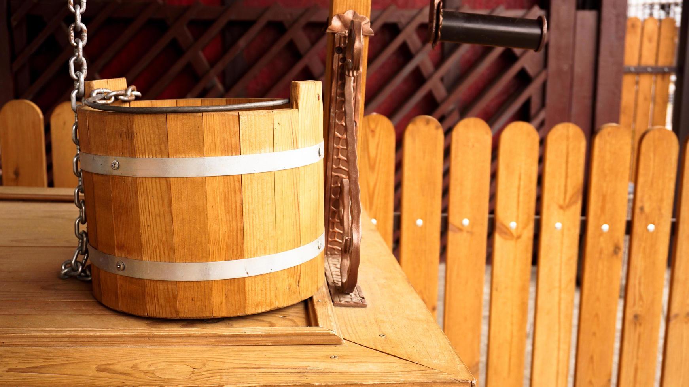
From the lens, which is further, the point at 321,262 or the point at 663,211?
the point at 663,211

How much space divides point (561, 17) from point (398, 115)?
40.4 inches

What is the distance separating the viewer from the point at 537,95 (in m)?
3.30

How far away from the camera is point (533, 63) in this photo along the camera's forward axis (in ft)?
10.7

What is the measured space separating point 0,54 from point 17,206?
2.11m

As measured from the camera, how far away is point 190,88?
10.5ft

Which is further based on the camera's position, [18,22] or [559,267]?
[18,22]

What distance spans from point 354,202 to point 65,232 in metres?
0.64

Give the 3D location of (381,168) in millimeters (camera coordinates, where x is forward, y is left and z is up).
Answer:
(1650, -106, 72)

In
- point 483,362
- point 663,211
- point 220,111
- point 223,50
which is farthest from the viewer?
point 223,50

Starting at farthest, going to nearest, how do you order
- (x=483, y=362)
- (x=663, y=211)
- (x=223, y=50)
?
(x=223, y=50)
(x=483, y=362)
(x=663, y=211)

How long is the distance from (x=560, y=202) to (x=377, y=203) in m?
0.50

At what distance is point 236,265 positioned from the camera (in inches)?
29.1

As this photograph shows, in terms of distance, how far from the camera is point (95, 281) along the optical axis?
81cm

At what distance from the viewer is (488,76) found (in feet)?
11.1

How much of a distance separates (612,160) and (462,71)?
1.90 m

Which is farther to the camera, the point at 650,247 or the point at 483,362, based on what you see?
the point at 483,362

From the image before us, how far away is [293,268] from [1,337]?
36 cm

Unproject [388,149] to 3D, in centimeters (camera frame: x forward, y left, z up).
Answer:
(164, -13, 13)

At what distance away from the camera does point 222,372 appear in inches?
25.0

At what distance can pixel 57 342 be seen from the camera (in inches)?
27.3

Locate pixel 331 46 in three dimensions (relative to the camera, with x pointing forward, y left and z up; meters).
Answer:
(0.95, 0.02, 0.24)

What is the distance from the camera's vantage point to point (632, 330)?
1602mm
